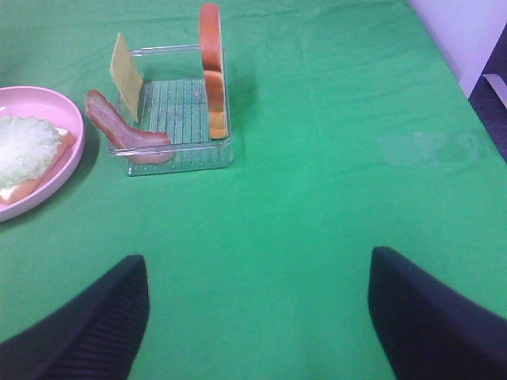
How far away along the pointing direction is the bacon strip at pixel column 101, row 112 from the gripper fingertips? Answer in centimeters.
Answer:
approximately 31.4 cm
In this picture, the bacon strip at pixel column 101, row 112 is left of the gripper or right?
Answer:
left
